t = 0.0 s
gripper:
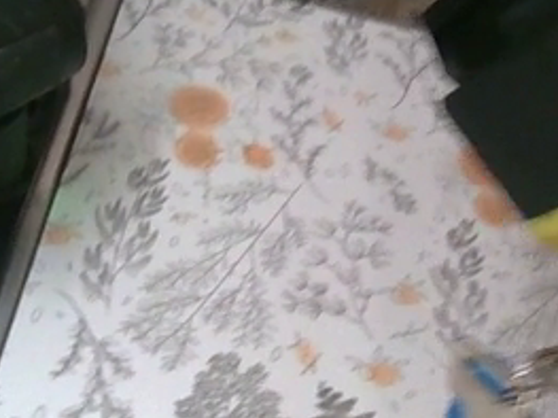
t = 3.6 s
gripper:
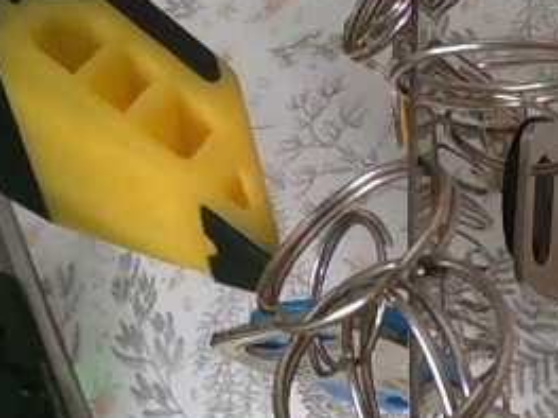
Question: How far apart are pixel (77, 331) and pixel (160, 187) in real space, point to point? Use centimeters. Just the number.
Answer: 32.7

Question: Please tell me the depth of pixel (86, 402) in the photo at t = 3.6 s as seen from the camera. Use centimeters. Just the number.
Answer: 43.3

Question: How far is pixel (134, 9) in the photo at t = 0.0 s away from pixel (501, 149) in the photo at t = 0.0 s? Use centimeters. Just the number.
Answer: 49.1

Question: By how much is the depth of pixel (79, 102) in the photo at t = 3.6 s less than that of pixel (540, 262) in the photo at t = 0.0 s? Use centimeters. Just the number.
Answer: 39.3

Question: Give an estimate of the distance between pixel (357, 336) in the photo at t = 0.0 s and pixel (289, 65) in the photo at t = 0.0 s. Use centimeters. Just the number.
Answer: 22.9

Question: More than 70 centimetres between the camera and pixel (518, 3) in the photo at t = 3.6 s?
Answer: No

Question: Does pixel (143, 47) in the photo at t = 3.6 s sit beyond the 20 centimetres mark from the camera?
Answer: No

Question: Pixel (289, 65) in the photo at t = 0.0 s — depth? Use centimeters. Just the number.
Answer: 61.3

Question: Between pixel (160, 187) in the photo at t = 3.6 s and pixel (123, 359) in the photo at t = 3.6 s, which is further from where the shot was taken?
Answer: pixel (123, 359) in the photo at t = 3.6 s

